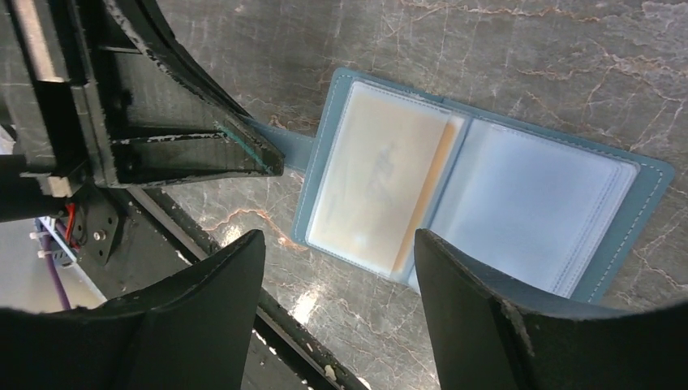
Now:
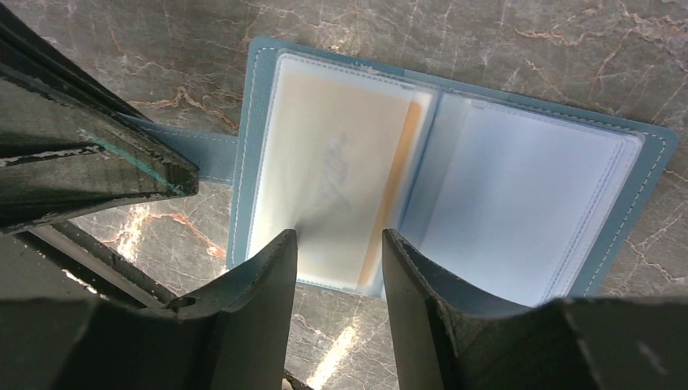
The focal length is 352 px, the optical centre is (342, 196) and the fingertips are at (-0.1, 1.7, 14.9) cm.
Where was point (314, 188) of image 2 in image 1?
[366, 183]
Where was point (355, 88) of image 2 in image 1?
[405, 110]
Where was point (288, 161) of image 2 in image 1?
[349, 160]
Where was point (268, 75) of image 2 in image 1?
[343, 96]
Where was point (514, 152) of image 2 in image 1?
[526, 169]
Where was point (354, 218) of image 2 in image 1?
[394, 212]
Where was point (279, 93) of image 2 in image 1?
[349, 109]
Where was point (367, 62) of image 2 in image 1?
[415, 90]
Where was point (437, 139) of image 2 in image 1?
[466, 154]
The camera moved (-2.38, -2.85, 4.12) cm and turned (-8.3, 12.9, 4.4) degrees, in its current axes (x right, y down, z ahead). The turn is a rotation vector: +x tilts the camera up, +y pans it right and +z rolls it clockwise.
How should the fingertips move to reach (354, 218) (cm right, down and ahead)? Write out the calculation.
Match in image 1: (394, 212)
Lens distortion: small
Corrected for the turn = (394, 212) rotated by (8.3, -12.9, -4.4) degrees = (313, 160)
Disparity in y = 160 - 218 = -58 px
Pixels from centre = 160 - 196 = -36 px
Depth = (focal length * move down - pixels from centre * move ahead) / disparity = (352 * (-2.85) - (-36) * 4.12) / (-58) = (-1003.2 - (-148.32)) / (-58) = -854.88 / (-58) = 14.7 cm
Right of the camera = (x - centre x) * depth / focal length = (354 - 342) * 14.7 / 352 = 0.5 cm
Down from the camera = (y - centre y) * depth / focal length = (218 - 196) * 14.7 / 352 = 0.9 cm
From the fingertips = (right, down, depth) - fingertips = (0.5, 0.9, 14.7) - (-0.1, 1.7, 14.9) = (0.6, -0.8, -0.2) cm
Between the fingers? yes
